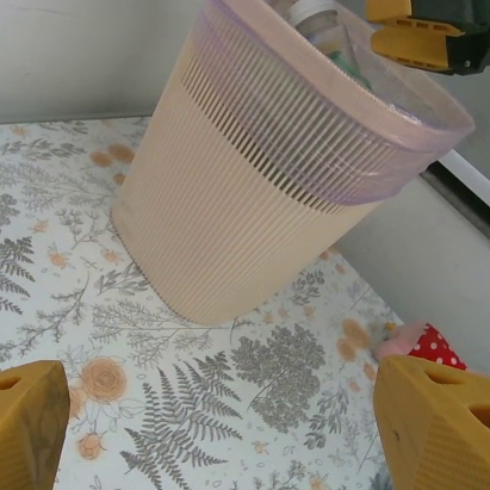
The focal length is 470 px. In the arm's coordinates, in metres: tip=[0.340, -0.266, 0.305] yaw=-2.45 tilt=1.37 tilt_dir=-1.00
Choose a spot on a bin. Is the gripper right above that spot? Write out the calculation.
Bin: pixel (241, 199)
Spot straight below the gripper: below the image
Gap right in the image: about 0.091 m
Gap up in the image: about 0.256 m
Image right, in the arm's axes = (cos(yaw), sin(yaw)) = (cos(-2.45), sin(-2.45)) = (-0.770, -0.638)
Image up, in the arm's axes = (-sin(yaw), cos(yaw)) = (0.638, -0.770)
Move = gap right * image right + gap up * image up = 0.091 * (-0.770, -0.638) + 0.256 * (0.638, -0.770) = (0.093, -0.255) m
Target = tip + move = (0.340, -0.266) + (0.093, -0.255) = (0.433, -0.521) m
Length of the move = sqrt(0.093^2 + (-0.255)^2) = 0.271 m
Lined up (within 0.02 m)? 0.271 >= 0.02, so no
